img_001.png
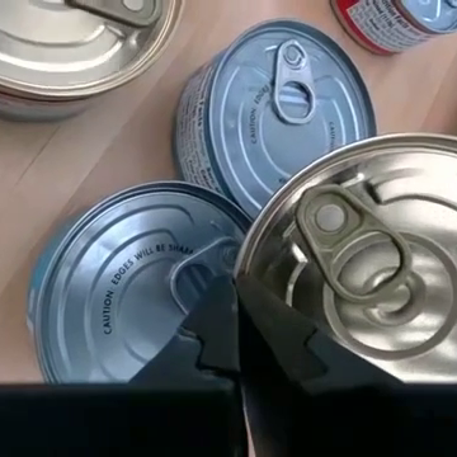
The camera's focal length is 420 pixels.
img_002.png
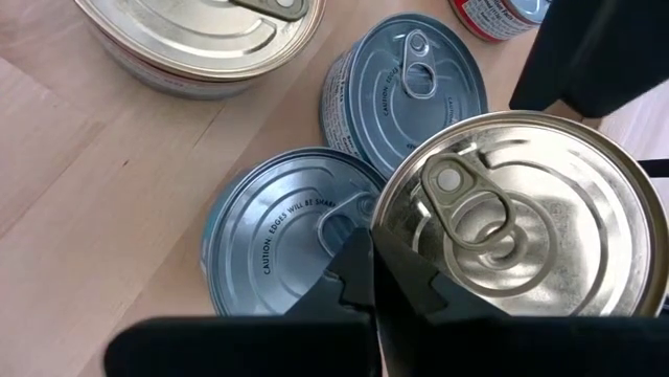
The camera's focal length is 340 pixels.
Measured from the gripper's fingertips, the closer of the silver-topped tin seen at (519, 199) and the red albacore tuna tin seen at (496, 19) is the silver-topped tin.
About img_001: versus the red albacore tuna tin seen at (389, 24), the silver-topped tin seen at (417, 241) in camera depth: closer
